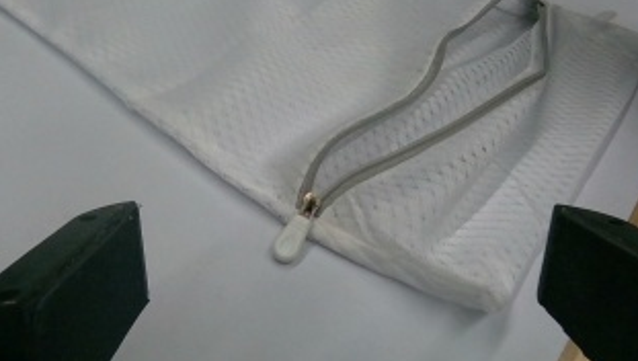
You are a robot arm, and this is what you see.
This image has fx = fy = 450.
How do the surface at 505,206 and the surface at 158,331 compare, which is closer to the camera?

the surface at 158,331

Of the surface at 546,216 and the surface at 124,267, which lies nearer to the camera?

the surface at 124,267

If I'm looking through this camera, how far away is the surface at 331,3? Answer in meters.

0.324 m

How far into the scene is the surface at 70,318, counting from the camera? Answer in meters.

0.066 m

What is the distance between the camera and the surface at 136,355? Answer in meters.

0.139 m

